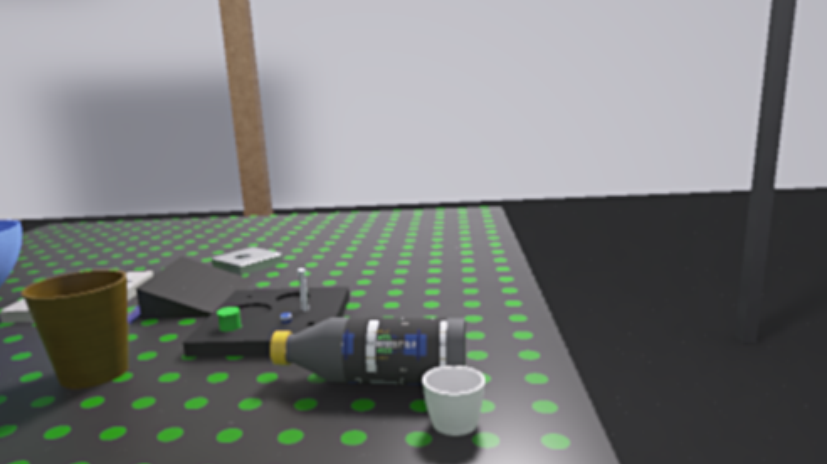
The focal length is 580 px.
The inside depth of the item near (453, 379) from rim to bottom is 32mm.
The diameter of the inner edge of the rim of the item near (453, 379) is 43mm.
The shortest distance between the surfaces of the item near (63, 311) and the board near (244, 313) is 51mm.
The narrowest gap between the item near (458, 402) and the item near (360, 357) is 18mm.
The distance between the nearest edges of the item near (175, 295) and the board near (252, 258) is 26mm.
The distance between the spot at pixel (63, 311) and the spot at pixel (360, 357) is 266mm.
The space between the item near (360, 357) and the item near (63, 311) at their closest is 151mm.
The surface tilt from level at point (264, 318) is 5°.
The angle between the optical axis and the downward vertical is 78°.
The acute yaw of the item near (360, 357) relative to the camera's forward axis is 83°.
